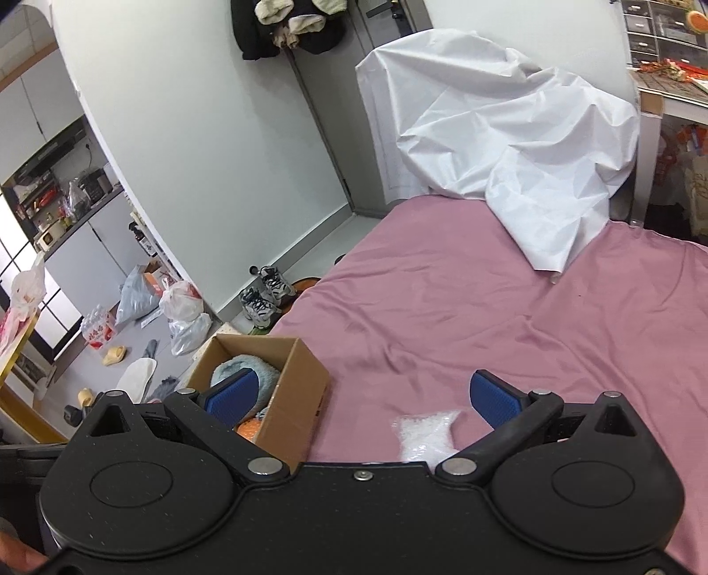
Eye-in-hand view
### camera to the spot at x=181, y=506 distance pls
Looks like 4.0 cm.

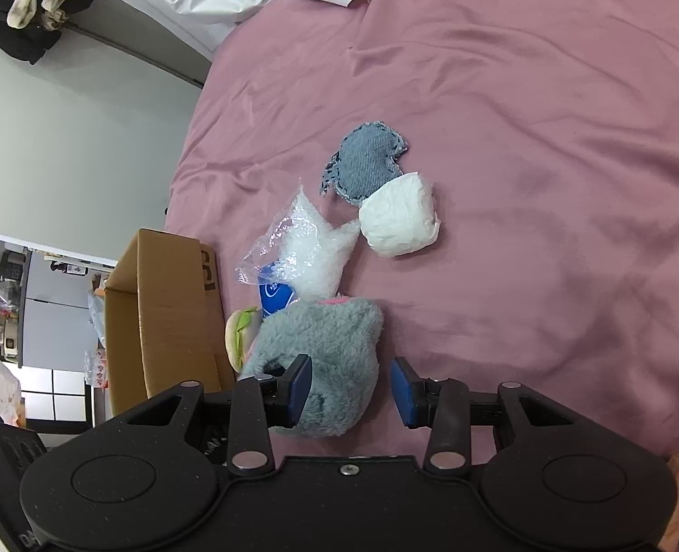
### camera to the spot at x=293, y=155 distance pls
Looks like 28.7 cm.

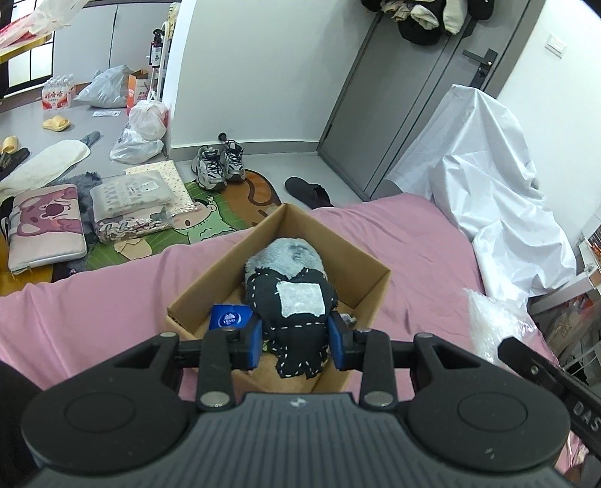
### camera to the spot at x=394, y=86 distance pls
Looks like 115.6 cm.

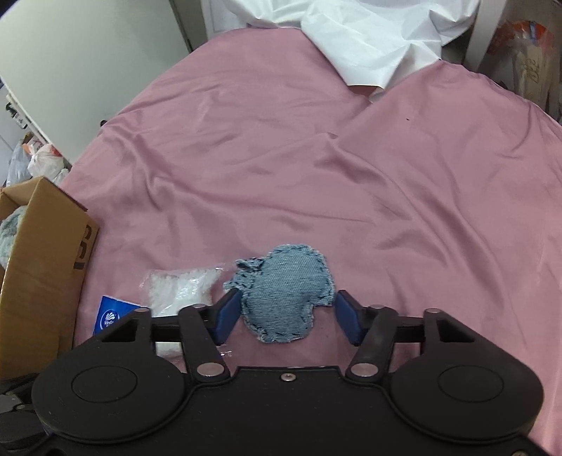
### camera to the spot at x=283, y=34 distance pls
Looks like 35.1 cm.

